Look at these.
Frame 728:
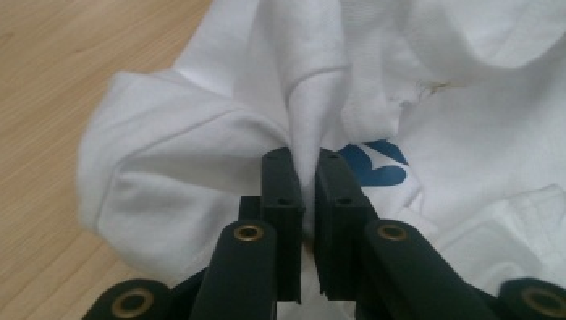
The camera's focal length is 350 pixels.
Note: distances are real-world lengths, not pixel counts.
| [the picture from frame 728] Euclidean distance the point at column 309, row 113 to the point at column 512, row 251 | 0.075 meters |
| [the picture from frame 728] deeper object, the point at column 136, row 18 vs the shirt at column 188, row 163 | The point at column 136, row 18 |
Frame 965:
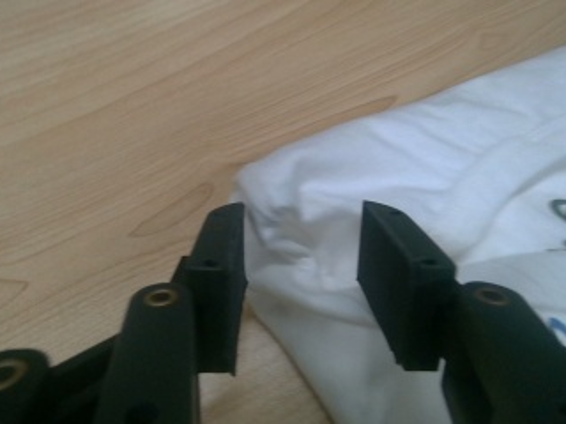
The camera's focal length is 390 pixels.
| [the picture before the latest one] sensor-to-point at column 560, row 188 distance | 0.129 meters |
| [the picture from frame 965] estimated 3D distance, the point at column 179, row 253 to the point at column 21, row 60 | 0.129 meters |
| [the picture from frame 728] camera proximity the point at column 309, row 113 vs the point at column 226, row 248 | The point at column 226, row 248 |
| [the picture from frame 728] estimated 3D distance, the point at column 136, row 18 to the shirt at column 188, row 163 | 0.158 meters |
